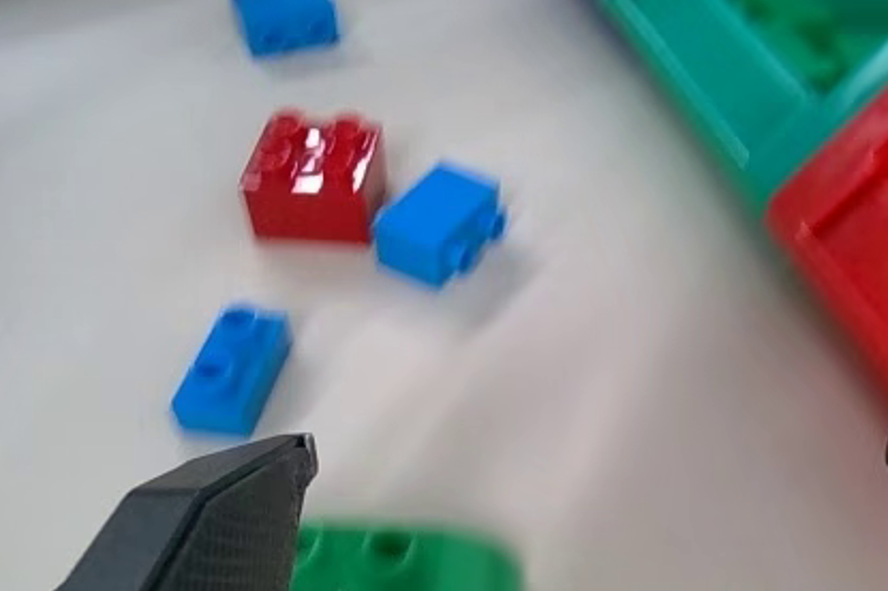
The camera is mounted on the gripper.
the block at (230, 380) size along longest axis (inches) = 1.2
required jaw opening for the block at (230, 380) (inches) = 0.7
depth at the block at (230, 380) (inches) = 7.0
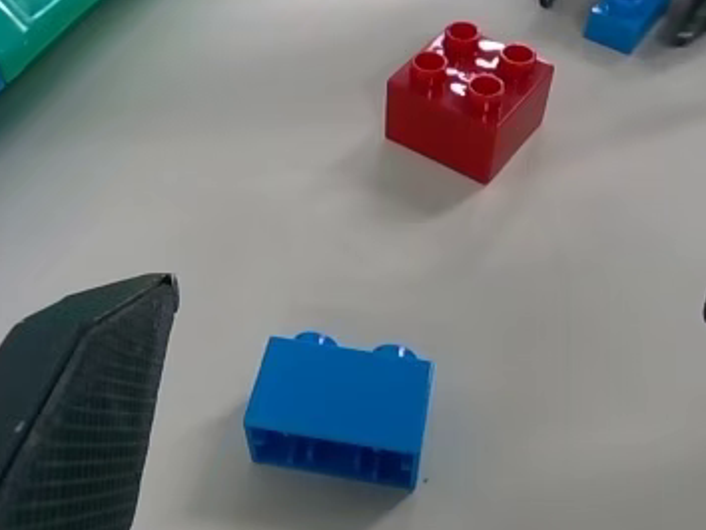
depth at the block at (342, 413) (inches) = 5.5
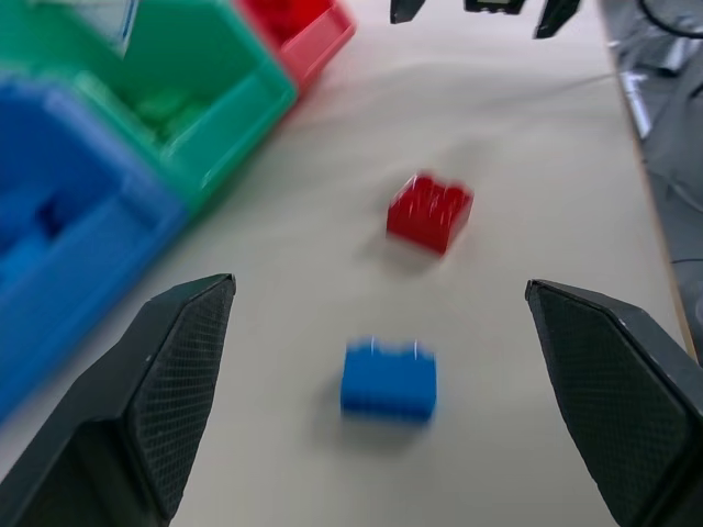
depth at the block at (389, 381) (inches) = 5.8
